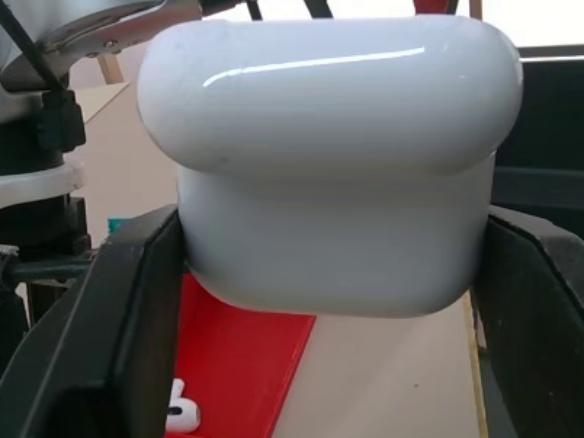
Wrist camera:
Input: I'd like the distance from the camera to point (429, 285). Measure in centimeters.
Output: Approximately 9.0 cm.
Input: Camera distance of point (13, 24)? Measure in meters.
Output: Approximately 0.196 m.
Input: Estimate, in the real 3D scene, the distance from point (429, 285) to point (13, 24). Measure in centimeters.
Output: Approximately 17.9 cm.
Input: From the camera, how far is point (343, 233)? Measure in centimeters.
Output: Approximately 8.9 cm.
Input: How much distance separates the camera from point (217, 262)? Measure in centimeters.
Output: Approximately 9.4 cm.
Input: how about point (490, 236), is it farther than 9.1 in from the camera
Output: No.
